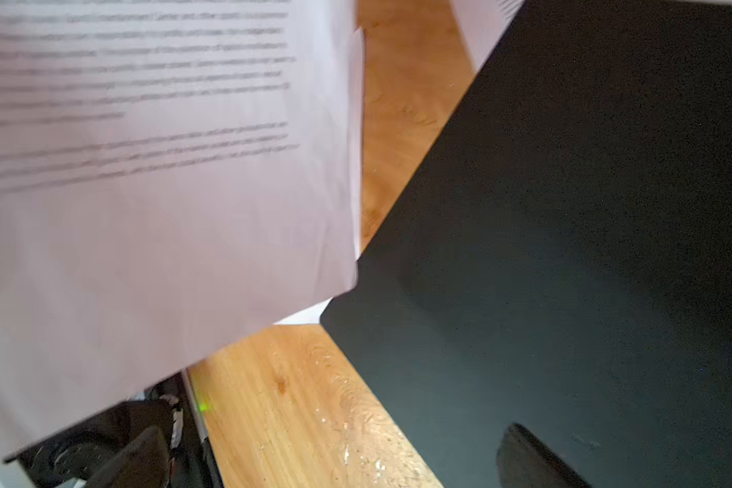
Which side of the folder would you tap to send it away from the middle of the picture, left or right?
left

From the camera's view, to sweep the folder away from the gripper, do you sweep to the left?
no

